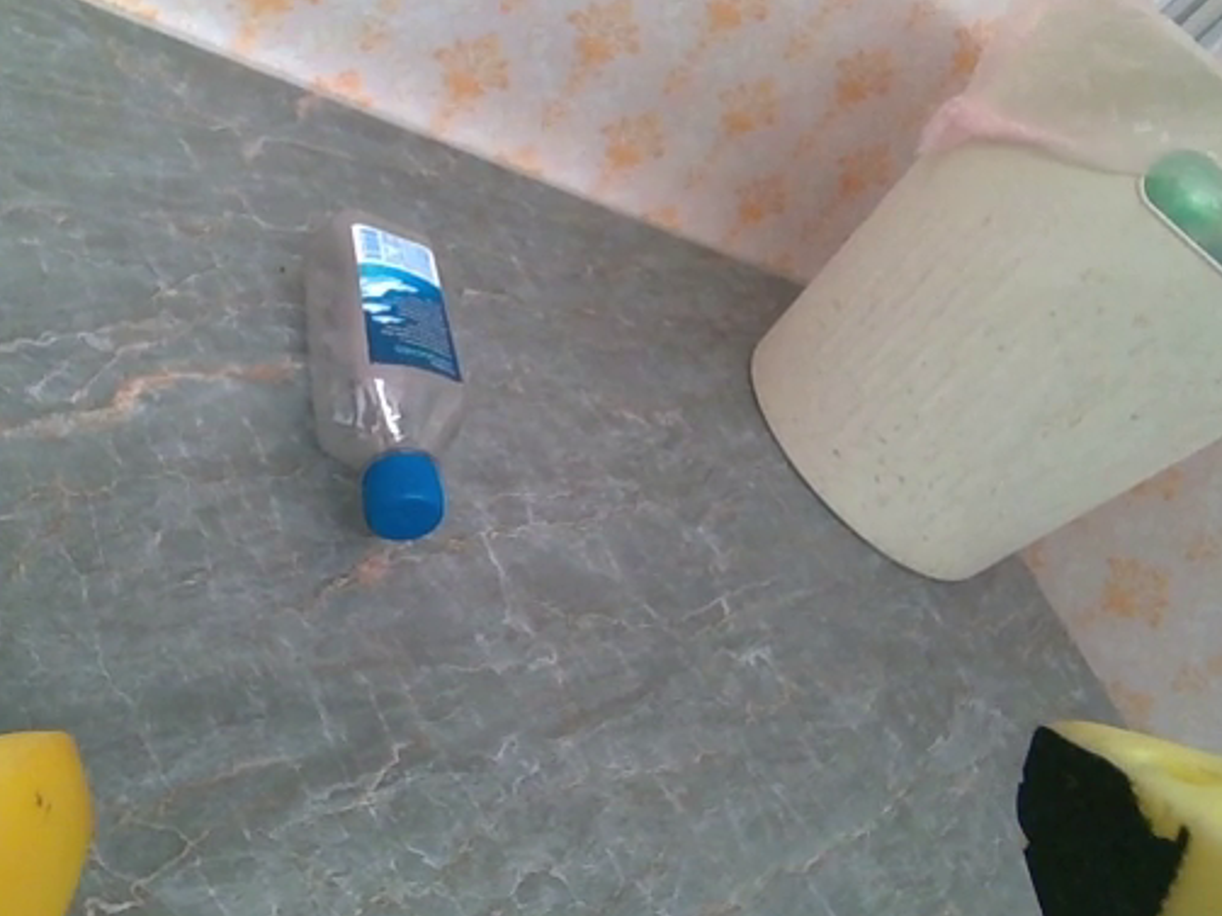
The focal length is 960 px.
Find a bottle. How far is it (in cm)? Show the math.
Pixel: (387, 385)
Endpoints: (312, 378), (460, 371)
Size in the image = sqrt((460 - 312)^2 + (378 - 371)^2) = 148 px
Real size: about 6.0 cm
Depth = focal length * real size / size in the image = 960 * 6.0 / 148 = 38.9 cm
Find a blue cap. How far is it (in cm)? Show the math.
Pixel: (404, 489)
Endpoints: (403, 453), (403, 538)
Size in the image = 538 - 453 = 85 px
Real size: about 3.2 cm
Depth = focal length * real size / size in the image = 960 * 3.2 / 85 = 36.1 cm
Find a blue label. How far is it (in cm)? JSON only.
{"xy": [404, 312], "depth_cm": 39.4}
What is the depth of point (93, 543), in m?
0.314
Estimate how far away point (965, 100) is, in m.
0.545
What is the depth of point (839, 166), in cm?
79.6
